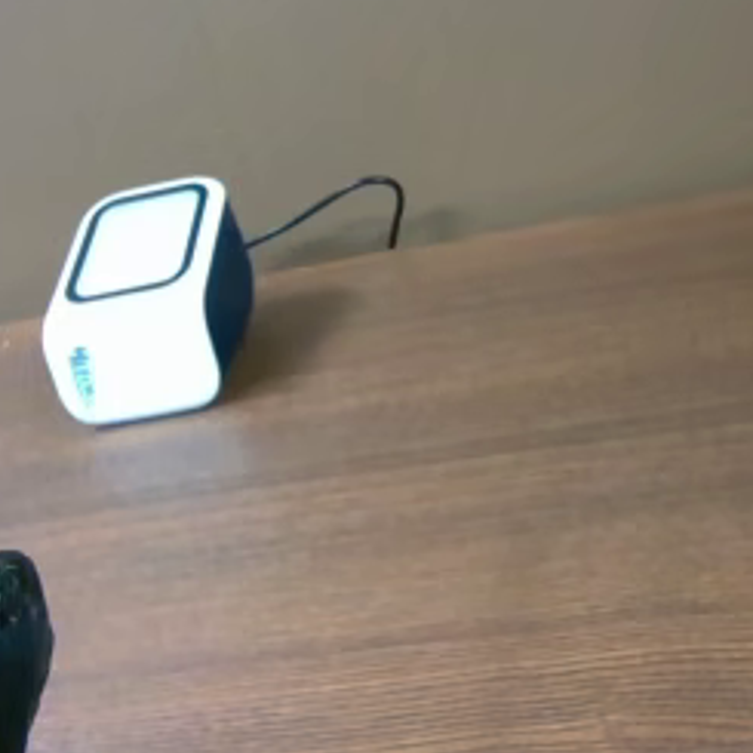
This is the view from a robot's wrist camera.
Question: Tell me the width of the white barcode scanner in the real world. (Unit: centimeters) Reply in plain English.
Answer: A gripper closing on the white barcode scanner needs an opening of about 10.9 centimetres.

